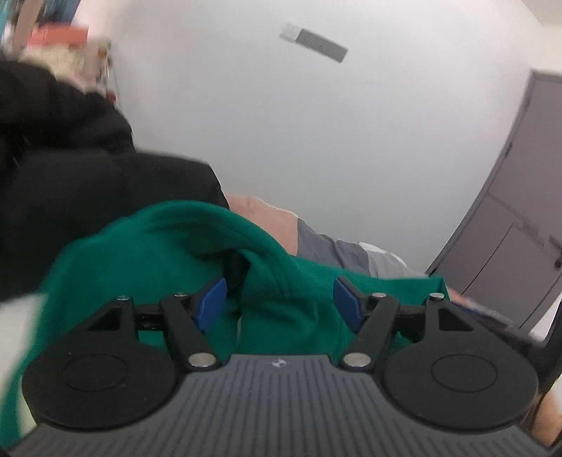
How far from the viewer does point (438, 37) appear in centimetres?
100.2

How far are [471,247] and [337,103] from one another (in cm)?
128.9

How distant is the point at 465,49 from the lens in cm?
100.3

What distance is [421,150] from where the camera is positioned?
1330 mm

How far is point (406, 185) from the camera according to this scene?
143.4 cm

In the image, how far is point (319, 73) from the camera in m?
1.177

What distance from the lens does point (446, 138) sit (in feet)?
4.198

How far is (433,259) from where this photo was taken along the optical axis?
1674 mm

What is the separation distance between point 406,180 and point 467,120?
58.0 centimetres

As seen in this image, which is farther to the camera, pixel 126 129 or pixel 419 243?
pixel 419 243

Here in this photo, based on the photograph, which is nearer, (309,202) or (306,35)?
(306,35)

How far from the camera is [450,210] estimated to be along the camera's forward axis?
4.890 feet

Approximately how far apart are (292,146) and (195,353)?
1.376m

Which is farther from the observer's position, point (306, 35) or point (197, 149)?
point (197, 149)

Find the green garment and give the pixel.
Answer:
[196, 246]

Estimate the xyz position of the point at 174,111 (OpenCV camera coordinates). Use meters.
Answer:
(-0.590, -0.614, 1.282)

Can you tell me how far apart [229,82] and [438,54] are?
119.4cm

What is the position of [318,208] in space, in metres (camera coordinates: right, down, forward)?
(0.219, -0.080, 1.524)
